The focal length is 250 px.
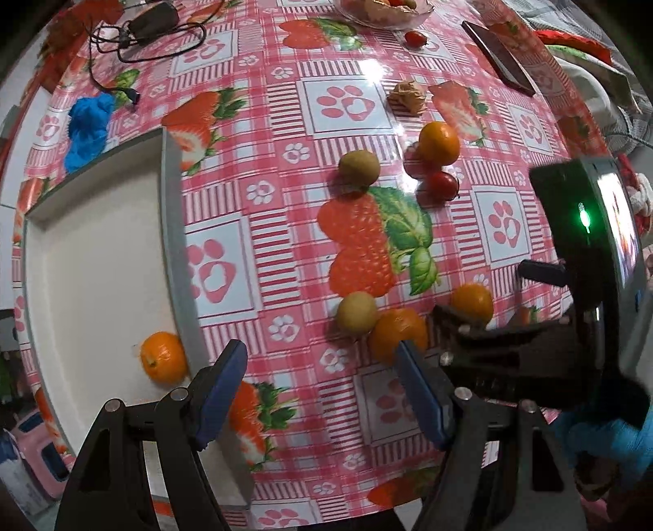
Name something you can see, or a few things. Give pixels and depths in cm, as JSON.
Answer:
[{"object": "tray", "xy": [176, 228], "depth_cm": 15.7}, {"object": "counter", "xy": [286, 228], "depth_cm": 18.1}]

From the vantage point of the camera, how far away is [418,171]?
0.626 ft

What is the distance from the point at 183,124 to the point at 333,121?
0.141 metres

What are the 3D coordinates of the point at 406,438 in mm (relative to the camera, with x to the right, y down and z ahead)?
(76, 143, 183)

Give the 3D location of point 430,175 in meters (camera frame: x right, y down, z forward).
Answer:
(0.089, -0.083, 0.180)

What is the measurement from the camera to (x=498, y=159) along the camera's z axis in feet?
0.651

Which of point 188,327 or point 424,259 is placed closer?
point 188,327

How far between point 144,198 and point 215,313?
0.395 feet

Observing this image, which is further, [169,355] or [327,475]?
[327,475]

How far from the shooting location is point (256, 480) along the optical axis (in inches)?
6.79

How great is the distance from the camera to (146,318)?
168 mm

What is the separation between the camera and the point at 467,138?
196mm

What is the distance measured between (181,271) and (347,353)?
0.134 m

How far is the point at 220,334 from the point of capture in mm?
177

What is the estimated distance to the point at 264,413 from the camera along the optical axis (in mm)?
176

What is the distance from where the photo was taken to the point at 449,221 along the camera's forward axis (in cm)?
19.1

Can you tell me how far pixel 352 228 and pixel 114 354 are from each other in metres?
0.236

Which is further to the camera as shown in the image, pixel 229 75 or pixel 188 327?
pixel 229 75
